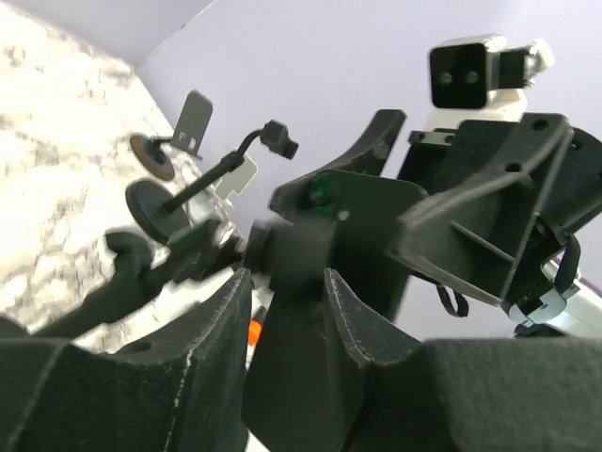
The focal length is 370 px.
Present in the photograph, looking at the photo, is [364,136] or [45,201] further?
[45,201]

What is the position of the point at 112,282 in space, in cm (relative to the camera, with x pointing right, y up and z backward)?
(-8.5, -2.3, -16.3)

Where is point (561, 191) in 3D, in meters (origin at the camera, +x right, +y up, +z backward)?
(0.175, 0.027, -0.249)

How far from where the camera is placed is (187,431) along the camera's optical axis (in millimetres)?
67

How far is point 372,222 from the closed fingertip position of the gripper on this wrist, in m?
0.05

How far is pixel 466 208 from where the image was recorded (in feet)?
0.54

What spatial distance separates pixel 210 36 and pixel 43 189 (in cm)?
55.7

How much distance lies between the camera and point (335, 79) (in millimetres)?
758

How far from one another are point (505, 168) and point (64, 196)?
0.41 m

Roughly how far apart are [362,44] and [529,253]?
0.60 metres

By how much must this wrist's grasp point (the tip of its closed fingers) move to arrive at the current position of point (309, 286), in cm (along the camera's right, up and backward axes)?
(1.0, -0.9, -3.5)

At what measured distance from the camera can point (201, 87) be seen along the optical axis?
79.4cm

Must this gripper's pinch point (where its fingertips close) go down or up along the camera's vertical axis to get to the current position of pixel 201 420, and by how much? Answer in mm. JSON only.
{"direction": "down", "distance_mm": 20}

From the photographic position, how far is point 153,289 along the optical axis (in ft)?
0.54

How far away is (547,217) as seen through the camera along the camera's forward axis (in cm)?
25.5

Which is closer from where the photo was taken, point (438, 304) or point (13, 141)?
point (13, 141)

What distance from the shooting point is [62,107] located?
470 mm

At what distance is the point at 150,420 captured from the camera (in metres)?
0.06

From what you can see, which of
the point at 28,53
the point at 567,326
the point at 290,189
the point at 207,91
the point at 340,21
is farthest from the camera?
the point at 207,91

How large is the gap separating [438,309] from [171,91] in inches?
29.38

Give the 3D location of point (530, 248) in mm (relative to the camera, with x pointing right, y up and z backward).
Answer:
(180, -14, -290)

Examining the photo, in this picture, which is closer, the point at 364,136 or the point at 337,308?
the point at 337,308

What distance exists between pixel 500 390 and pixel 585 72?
885mm

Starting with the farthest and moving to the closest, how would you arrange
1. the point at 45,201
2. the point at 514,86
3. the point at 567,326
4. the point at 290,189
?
the point at 567,326
the point at 45,201
the point at 514,86
the point at 290,189

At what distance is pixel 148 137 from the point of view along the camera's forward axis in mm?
638

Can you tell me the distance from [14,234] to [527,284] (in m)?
0.43

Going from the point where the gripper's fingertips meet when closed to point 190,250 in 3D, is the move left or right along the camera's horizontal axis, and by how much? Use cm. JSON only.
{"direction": "left", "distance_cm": 4.2}
